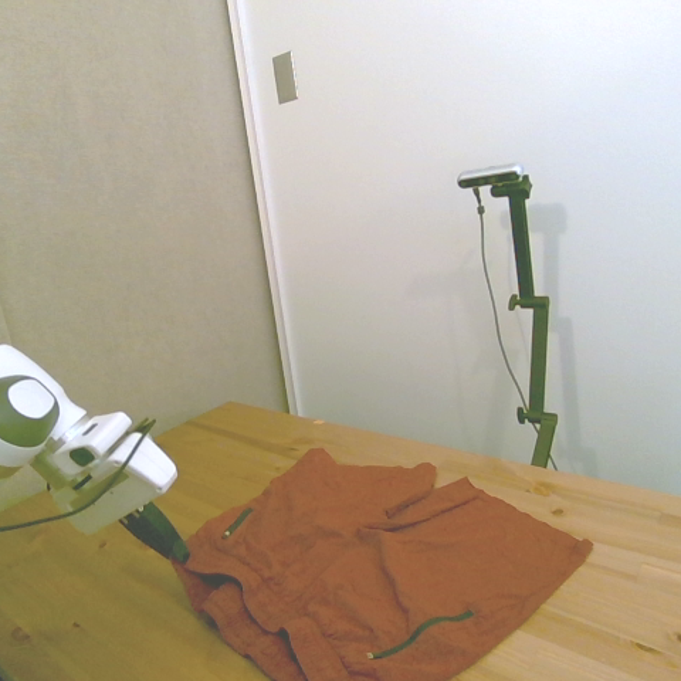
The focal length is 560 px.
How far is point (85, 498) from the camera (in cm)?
70.1
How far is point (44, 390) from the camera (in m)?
0.616
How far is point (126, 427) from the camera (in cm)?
65.5
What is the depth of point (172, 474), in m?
0.655
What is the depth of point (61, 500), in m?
0.716
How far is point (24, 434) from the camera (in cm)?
55.7
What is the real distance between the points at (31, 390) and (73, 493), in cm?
17.3
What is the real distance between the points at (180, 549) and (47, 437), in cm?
23.8
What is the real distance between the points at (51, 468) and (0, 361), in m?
0.136
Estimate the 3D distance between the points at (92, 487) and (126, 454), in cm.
9.6
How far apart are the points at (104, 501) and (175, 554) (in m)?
0.112
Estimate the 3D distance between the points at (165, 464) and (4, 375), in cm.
20.2
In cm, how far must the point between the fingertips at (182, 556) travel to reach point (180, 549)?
1.5
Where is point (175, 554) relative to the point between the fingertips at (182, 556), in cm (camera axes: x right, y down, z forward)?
-0.5, -1.0, -1.8
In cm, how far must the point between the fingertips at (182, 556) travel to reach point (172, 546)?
2.7
